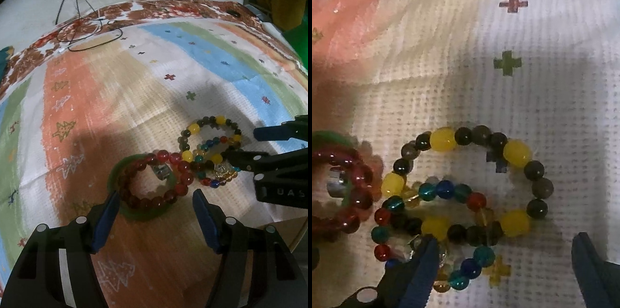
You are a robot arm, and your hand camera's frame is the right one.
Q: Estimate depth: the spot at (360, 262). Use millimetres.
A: Roughly 141 millimetres.
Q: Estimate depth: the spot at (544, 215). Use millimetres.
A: Roughly 125 millimetres.
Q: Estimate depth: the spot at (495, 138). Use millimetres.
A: Roughly 143 millimetres.
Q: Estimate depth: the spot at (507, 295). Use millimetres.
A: Roughly 119 millimetres.
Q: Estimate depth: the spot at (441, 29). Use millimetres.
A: Roughly 183 millimetres.
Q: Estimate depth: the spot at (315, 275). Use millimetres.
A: Roughly 144 millimetres.
